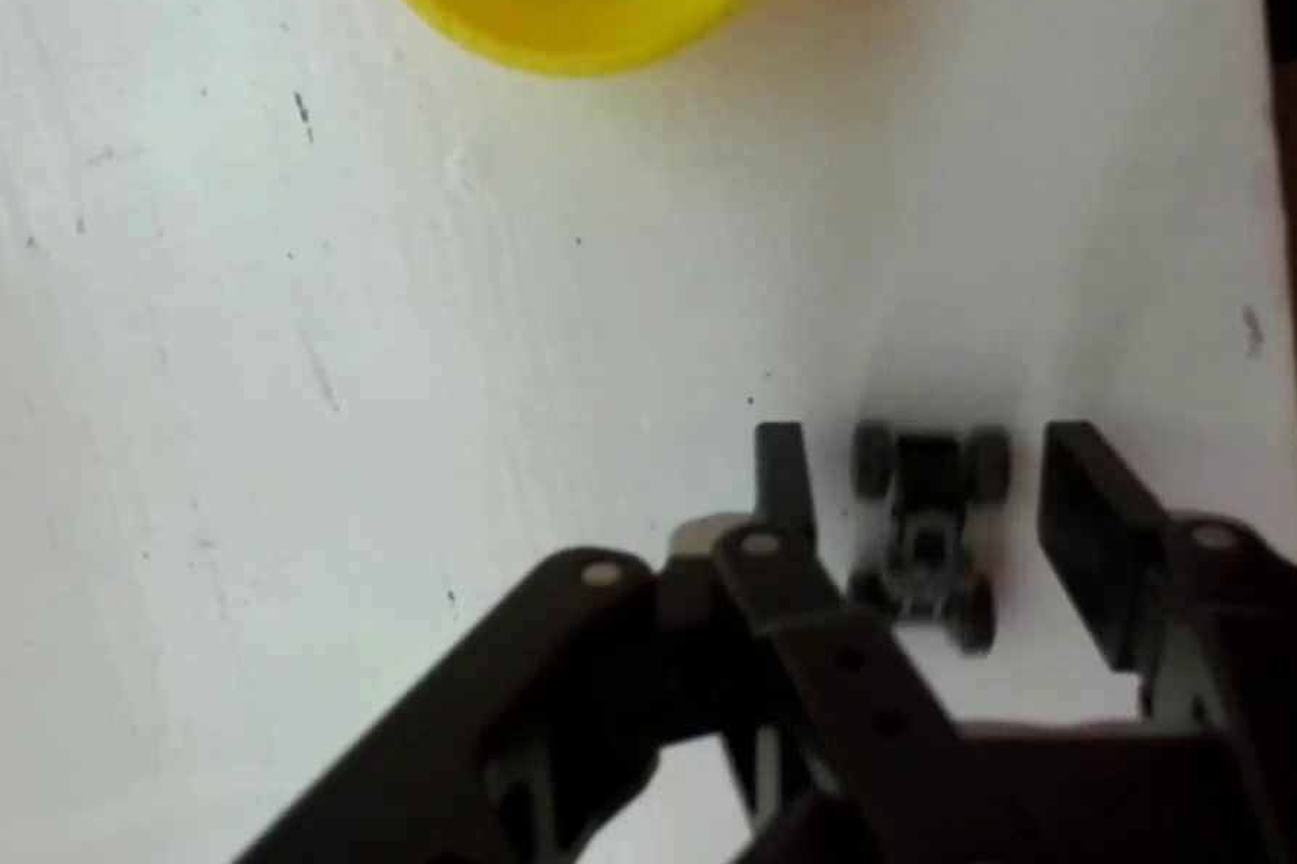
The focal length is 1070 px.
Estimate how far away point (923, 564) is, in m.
0.174
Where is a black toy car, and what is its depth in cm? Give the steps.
Pixel: (936, 474)
Endpoints: (921, 620), (932, 433)
Apparent span = sqrt((932 - 921)**2 + (620 - 433)**2) = 187 px
Real span ~ 3.2 cm
Depth = focal length * real span / apparent span = 1070 * 3.2 / 187 = 18.3 cm
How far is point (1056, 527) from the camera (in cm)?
16.4
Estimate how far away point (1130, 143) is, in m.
0.167
